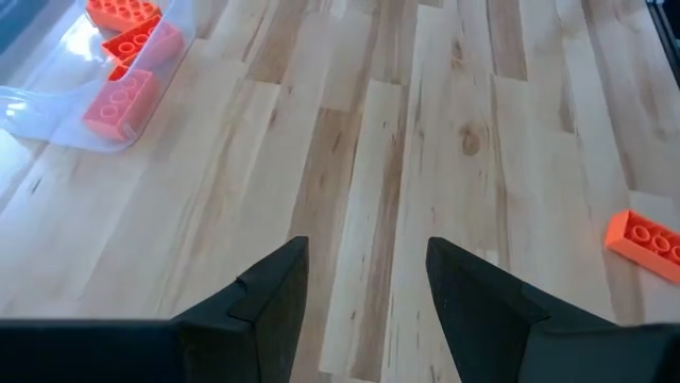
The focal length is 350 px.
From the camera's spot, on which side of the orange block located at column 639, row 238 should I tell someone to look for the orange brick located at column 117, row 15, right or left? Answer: left
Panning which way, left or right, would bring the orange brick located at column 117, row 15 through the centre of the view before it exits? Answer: left
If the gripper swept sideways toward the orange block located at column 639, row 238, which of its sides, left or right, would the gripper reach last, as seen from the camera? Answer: right
